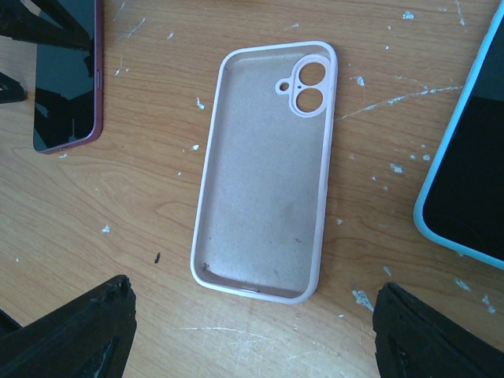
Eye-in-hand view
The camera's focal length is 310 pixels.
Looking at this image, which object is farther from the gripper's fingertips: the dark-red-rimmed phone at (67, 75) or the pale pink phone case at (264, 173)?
The dark-red-rimmed phone.
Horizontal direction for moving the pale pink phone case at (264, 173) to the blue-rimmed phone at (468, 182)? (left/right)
Right.
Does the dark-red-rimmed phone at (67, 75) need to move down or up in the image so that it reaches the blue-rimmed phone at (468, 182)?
Down.
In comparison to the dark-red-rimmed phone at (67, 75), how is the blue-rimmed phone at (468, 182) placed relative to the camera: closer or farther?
Closer.
